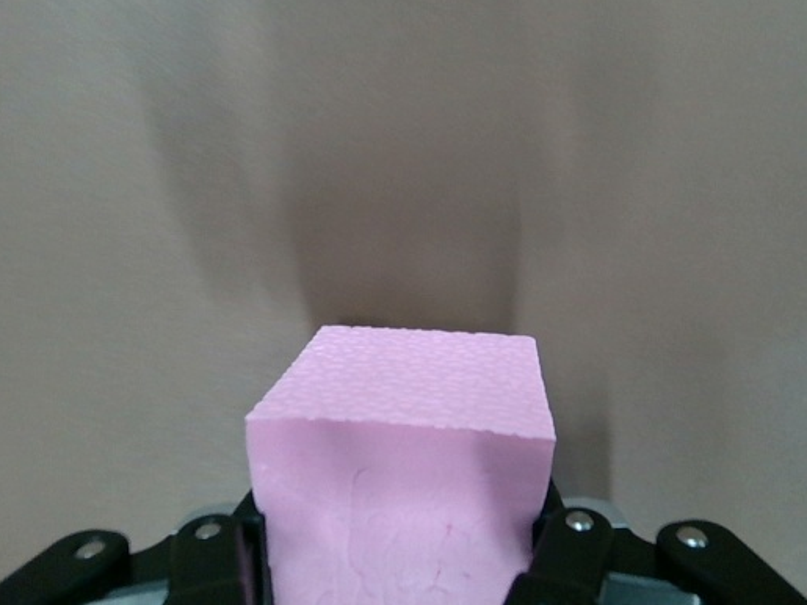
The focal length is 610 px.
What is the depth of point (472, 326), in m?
0.195
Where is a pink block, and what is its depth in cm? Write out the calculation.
Position in the image: (403, 444)
Edges: (251, 471), (549, 471)
Apparent span = 549 - 251 = 298 px
Actual span: about 5.7 cm
Distance from the camera = focal length * actual span / apparent span = 610 * 5.7 / 298 = 11.7 cm
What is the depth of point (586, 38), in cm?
18.0
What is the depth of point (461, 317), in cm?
19.4
